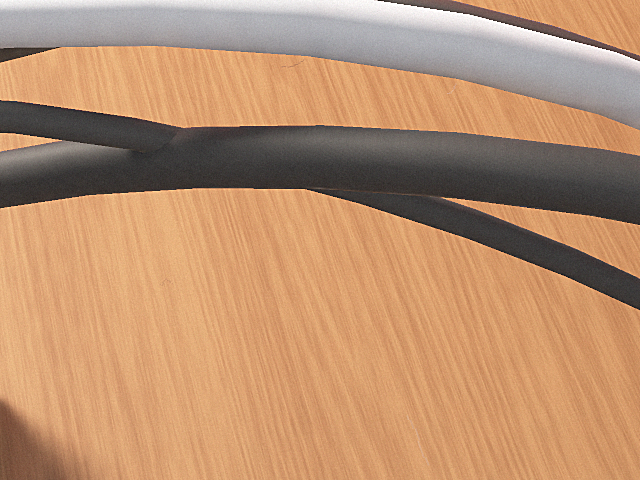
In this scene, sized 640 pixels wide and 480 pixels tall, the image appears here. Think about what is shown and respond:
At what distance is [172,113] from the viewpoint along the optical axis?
590 mm

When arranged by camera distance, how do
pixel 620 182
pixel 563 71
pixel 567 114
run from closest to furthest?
pixel 620 182
pixel 563 71
pixel 567 114

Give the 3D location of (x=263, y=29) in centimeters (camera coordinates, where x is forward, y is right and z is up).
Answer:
(26.9, -1.0, 3.7)

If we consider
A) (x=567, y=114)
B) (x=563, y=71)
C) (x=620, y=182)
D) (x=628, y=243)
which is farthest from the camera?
(x=567, y=114)

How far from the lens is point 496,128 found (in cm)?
59.3

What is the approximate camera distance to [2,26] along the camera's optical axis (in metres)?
0.275

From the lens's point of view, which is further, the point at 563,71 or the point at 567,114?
the point at 567,114

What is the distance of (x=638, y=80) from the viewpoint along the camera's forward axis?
0.892 feet

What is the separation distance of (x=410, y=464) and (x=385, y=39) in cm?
25.4

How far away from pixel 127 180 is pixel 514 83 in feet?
0.244

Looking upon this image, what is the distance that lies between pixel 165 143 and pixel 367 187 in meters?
0.041

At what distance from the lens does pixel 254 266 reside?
545 mm

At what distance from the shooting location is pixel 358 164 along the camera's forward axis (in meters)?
0.263

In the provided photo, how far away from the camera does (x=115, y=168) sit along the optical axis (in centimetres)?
28.5

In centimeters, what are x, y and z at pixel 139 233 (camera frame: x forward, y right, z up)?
(55.2, -6.6, 0.2)

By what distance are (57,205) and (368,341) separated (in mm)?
127

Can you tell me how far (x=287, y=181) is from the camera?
27.0 centimetres

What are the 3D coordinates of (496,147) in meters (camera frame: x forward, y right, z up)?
(0.256, 0.030, 0.016)

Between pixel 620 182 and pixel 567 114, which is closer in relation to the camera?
pixel 620 182

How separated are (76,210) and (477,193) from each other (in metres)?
0.321

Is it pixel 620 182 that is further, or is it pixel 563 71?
pixel 563 71

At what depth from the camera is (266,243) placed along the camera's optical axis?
55.2 centimetres

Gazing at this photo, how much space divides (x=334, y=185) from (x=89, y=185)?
5.2 cm
